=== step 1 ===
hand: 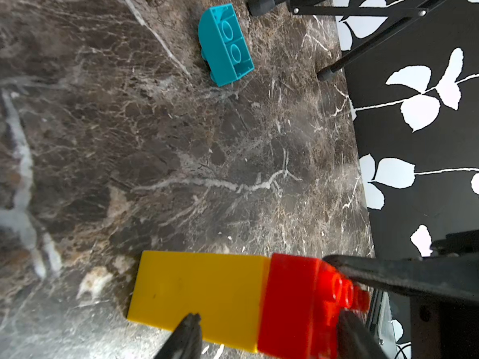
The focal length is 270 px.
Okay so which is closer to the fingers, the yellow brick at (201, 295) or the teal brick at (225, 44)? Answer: The yellow brick.
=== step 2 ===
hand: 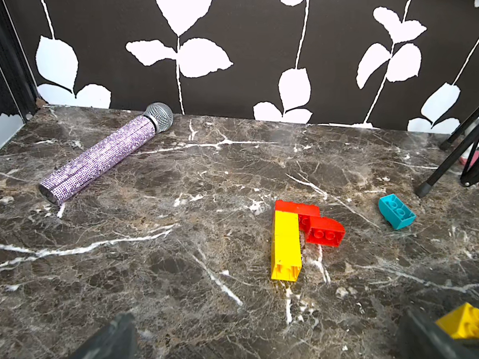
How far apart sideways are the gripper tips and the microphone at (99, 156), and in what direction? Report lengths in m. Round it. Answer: Left: 0.24 m.
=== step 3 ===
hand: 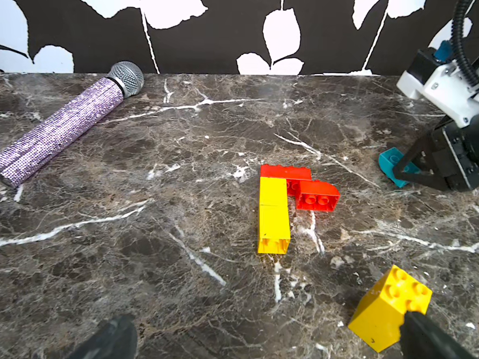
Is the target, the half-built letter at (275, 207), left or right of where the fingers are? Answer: Right.
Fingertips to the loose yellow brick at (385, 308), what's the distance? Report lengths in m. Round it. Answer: 0.15 m.
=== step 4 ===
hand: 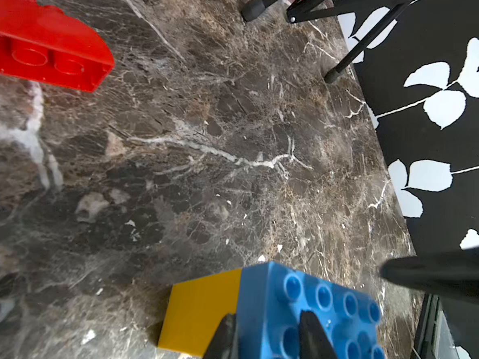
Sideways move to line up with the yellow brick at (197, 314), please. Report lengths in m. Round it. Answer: Left: 0.03 m.
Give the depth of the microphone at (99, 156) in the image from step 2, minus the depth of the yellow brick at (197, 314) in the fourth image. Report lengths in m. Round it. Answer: 0.27 m.
